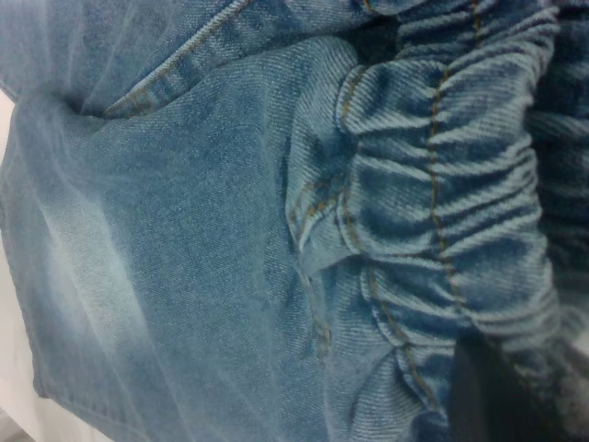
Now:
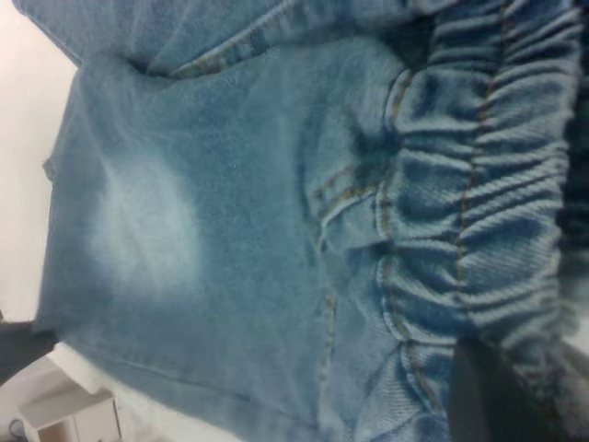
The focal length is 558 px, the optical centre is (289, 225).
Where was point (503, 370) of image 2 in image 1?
on the gripper
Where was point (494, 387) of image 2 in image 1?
on the gripper
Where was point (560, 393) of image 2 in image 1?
on the gripper
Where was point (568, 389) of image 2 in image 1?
on the gripper
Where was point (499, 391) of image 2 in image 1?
on the gripper
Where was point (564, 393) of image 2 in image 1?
on the gripper
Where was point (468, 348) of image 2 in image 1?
on the gripper
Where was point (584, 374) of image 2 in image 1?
on the gripper
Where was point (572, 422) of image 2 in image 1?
on the gripper
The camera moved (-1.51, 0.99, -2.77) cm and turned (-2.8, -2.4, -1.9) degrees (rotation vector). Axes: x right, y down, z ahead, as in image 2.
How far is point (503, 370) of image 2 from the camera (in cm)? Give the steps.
Match in image 1: it moves with the camera, so can't triangulate
Depth by eye ≈ 10.7 cm
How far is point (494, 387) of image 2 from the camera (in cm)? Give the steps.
Match in image 1: it moves with the camera, so can't triangulate
Depth by eye ≈ 10.1 cm
